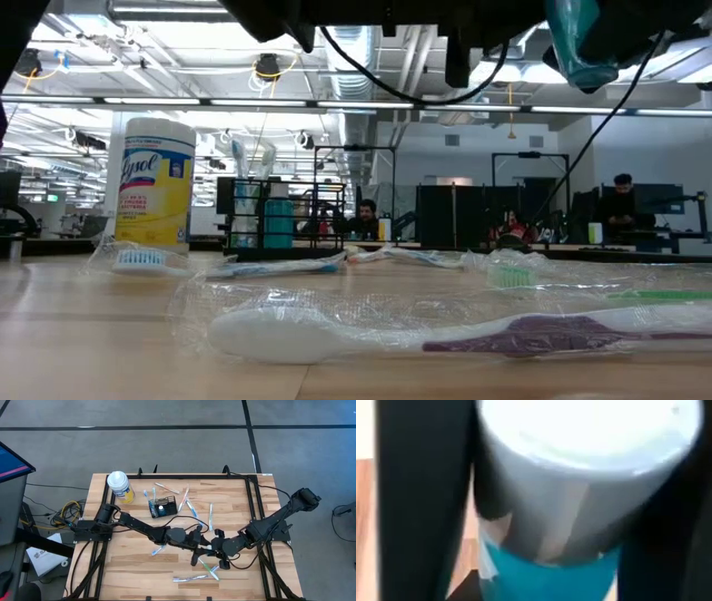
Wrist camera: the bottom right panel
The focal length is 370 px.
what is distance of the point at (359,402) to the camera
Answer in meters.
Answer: 0.327 meters
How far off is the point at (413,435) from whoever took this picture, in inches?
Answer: 1.5 inches
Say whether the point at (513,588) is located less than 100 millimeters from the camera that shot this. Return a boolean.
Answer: true
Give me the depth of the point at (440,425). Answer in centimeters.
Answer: 3.9 centimeters
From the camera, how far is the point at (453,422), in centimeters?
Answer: 3.9 centimeters
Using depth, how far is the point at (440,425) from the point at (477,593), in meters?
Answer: 0.055 meters
